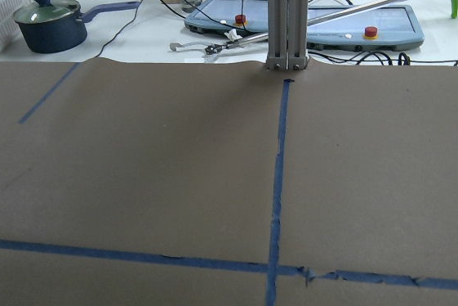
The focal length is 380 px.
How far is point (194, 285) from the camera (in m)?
0.351
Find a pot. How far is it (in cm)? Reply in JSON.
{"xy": [51, 22], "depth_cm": 95.8}
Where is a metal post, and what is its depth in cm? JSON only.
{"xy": [288, 6], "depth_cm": 57.4}
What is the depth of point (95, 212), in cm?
42.8
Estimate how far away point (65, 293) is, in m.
0.352
